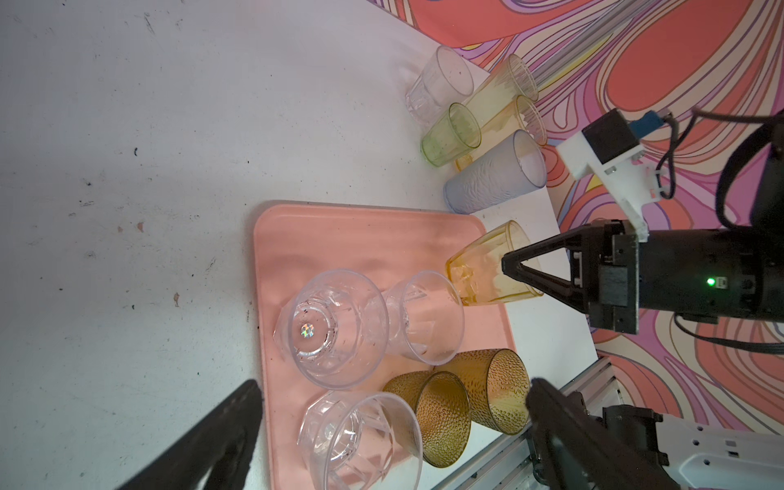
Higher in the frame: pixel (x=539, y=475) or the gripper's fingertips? the gripper's fingertips
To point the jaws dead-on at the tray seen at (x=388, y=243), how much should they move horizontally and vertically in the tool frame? left by 0.3 inches; down by 3.2 inches
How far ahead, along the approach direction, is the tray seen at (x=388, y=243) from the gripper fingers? 10.4 inches
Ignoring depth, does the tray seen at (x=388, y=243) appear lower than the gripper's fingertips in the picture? no
